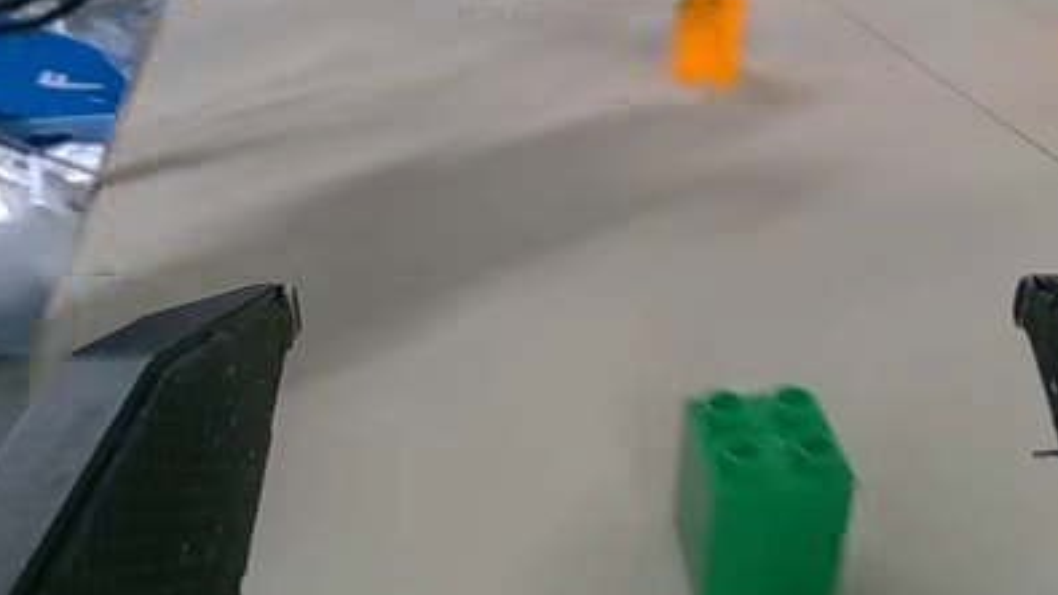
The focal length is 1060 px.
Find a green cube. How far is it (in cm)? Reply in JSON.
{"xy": [764, 494], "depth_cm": 22.2}
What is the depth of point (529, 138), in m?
0.466
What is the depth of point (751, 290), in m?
0.359
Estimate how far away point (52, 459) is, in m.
0.065
